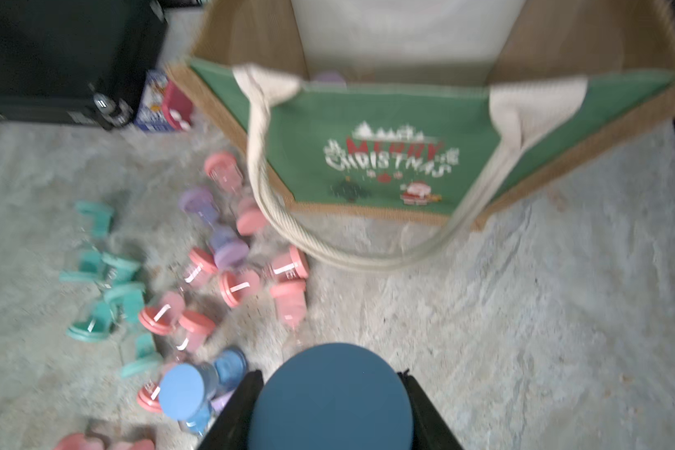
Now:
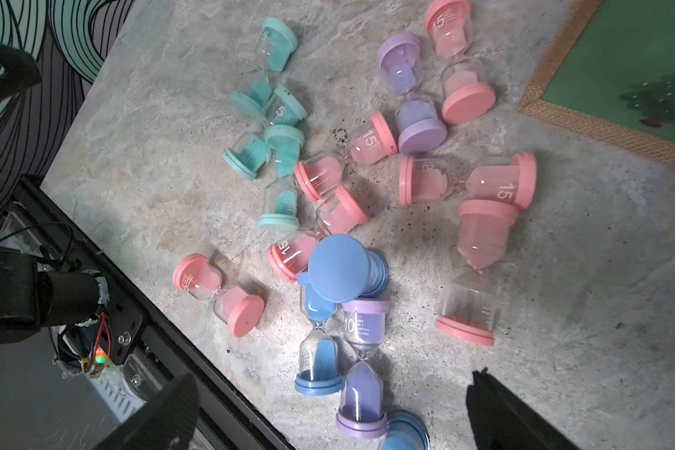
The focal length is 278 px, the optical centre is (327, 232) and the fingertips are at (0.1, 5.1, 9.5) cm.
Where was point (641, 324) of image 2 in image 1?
[393, 314]
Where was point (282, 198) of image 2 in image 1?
[139, 343]
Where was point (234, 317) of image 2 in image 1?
out of view
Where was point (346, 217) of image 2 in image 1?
[197, 334]
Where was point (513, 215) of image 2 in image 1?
[302, 284]
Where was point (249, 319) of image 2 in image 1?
out of view
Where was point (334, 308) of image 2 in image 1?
[208, 412]
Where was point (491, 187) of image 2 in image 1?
[281, 272]
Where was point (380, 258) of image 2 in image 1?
[235, 352]
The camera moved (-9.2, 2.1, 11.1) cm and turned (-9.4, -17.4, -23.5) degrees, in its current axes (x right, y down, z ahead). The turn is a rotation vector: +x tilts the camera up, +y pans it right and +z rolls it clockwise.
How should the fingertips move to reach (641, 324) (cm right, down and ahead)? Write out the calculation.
Same point in image 1: (393, 314)
Lens distortion: small
With the camera's turn undone = (393, 314) rotated by (9.4, 17.4, 23.5) degrees = (451, 311)
Disparity in x = 451 − 641 = -190 px
Pixels from centre = 451 − 327 = 124 px
Depth = (focal length × move right − pixels from centre × move ahead) / disparity = (278 × (-9.2) − 124 × 11.1) / (-190) = (-2557.6 − 1376.4) / (-190) = -3934 / (-190) = 20.7 cm
Right of the camera ≈ 23.4 cm
Down from the camera ≈ 6.4 cm
From the fingertips = (right, down, depth) − fingertips = (23.4, 6.4, 20.7) − (0.1, 5.1, 9.5) = (23.3, 1.3, 11.2) cm
Between the fingers? no
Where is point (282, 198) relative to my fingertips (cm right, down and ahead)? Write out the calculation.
Same point in image 1: (139, 343)
Lens distortion: small
With the camera's turn undone = (139, 343) rotated by (9.4, 17.4, 23.5) degrees = (231, 229)
Disparity in x = 231 − 282 = -51 px
Pixels from centre = 231 − 327 = -96 px
Depth = (focal length × move right − pixels from centre × move ahead) / disparity = (278 × (-9.2) − (-96) × 11.1) / (-51) = (-2557.6 − (-1065.6)) / (-51) = -1492 / (-51) = 29.3 cm
Right of the camera ≈ -4.8 cm
Down from the camera ≈ -3.3 cm
From the fingertips = (right, down, depth) − fingertips = (-4.8, -3.3, 29.3) − (0.1, 5.1, 9.5) = (-4.9, -8.4, 19.8) cm
Between the fingers? no
